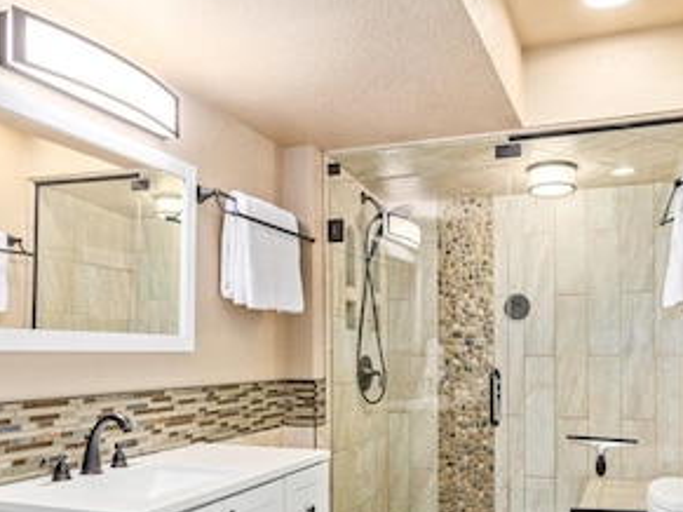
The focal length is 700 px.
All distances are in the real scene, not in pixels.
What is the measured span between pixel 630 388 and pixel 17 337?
247cm

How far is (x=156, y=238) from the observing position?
2.41 m

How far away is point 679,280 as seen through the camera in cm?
217

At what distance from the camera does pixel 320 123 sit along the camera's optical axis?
298 centimetres

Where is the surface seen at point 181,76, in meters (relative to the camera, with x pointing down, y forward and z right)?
(-0.60, 2.53, -0.55)

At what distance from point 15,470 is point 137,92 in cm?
121

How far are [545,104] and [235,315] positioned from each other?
1.55 meters

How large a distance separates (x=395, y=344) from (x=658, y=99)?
1.59m

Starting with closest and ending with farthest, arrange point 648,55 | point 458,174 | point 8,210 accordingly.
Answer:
1. point 8,210
2. point 648,55
3. point 458,174

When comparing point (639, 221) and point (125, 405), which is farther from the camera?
point (639, 221)

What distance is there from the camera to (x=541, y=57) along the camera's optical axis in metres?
3.02

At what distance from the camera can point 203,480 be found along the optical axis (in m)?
1.95

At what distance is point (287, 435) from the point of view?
3123 millimetres

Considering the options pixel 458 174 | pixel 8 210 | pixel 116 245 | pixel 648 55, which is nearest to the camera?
pixel 8 210

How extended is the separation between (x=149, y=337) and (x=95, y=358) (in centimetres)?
24

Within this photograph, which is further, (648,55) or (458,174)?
(458,174)

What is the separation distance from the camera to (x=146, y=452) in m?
2.24

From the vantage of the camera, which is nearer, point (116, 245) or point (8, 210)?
point (8, 210)

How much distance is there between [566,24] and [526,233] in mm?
940

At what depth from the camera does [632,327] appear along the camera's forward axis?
3.05 m

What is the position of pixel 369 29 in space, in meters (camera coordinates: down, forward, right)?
(-0.65, 2.16, 0.08)

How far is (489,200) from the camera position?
3413mm

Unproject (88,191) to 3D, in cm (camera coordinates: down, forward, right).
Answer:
(-18, 215, -76)
